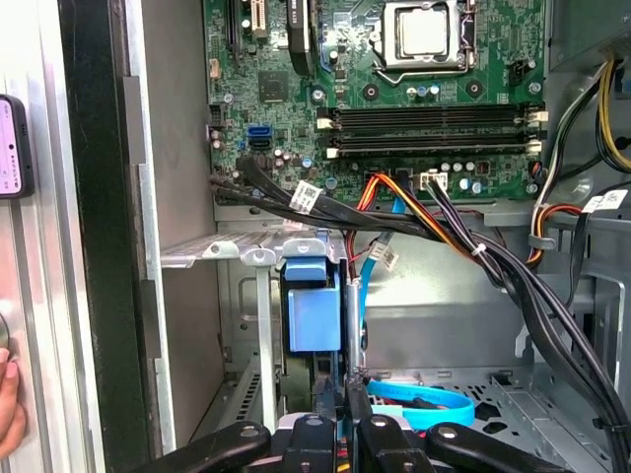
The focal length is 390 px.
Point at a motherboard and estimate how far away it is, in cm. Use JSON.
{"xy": [336, 91], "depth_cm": 28.4}
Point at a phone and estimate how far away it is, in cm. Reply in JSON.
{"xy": [16, 167], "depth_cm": 30.3}
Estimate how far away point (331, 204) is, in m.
0.226
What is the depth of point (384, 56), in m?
0.277
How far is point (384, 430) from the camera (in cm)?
10.4
